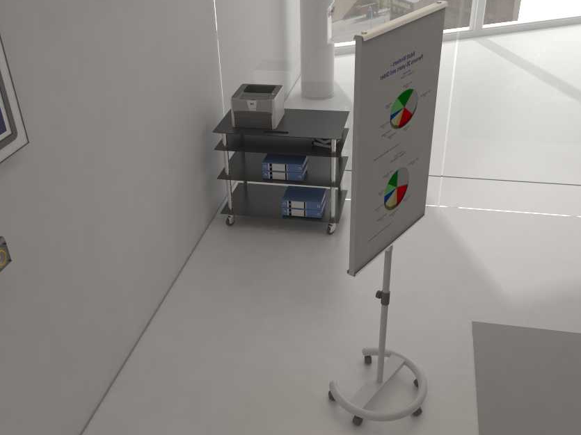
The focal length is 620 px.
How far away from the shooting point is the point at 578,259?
4.62 metres

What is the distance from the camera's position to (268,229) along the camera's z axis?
5101mm

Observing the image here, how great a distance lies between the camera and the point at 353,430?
3.30 meters

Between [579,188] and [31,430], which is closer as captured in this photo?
[31,430]

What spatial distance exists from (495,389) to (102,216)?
2.42 meters

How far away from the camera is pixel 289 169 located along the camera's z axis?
4805 millimetres

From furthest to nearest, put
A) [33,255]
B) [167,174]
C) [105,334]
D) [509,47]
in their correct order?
[509,47] > [167,174] > [105,334] > [33,255]

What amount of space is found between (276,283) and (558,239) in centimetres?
225

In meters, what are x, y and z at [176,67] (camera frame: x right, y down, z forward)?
(-0.78, -1.03, 4.24)

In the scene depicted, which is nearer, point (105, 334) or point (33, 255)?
point (33, 255)

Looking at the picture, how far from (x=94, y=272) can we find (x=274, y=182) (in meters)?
1.86

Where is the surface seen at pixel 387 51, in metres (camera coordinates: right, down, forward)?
(0.37, -0.64, 2.40)

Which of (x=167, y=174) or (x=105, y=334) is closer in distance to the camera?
(x=105, y=334)

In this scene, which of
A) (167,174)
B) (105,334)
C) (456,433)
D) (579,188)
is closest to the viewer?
(456,433)

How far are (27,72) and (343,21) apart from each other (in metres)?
2.75

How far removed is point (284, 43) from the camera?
16.1 ft

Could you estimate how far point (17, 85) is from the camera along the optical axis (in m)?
2.57

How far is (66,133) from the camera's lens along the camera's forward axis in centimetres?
296

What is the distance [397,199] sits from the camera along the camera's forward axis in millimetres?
2888

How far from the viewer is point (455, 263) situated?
4.62m

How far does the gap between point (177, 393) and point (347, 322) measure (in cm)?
120

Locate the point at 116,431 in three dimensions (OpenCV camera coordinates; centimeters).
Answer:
(-95, 117, 332)

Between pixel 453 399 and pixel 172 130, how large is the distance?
250 cm
